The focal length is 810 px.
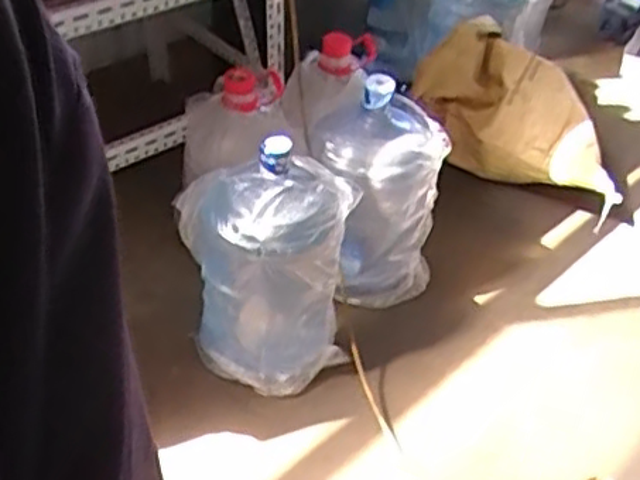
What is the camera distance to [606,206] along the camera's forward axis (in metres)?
1.790

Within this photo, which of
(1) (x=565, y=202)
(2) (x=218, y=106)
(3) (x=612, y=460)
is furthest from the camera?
(1) (x=565, y=202)

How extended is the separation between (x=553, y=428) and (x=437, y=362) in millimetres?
251

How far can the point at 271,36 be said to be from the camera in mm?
1716

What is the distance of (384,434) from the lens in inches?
60.63

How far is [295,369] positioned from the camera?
154.6cm

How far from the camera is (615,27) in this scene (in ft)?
6.939

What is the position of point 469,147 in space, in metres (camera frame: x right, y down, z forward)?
(0.350, -0.216, 1.897)

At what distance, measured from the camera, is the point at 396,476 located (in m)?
1.535

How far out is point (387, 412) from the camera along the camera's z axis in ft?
5.140

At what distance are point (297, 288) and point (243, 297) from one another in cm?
10.0

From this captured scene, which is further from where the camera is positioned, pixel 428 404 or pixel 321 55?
pixel 321 55

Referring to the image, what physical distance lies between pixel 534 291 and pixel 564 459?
16.13 inches

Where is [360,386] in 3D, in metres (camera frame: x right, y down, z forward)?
(0.078, 0.280, 1.551)

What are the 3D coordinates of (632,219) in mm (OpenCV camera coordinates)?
(722, -47, 1876)

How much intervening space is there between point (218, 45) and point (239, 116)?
1.508ft

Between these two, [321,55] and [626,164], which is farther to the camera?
[626,164]

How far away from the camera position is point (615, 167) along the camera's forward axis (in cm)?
190.8

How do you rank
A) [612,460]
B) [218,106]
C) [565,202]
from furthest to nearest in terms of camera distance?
1. [565,202]
2. [218,106]
3. [612,460]

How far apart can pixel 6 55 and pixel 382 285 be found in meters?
1.561

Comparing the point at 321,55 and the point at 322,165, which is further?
the point at 321,55

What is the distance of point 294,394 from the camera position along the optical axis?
5.108 feet

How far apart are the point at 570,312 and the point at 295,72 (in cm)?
74.9
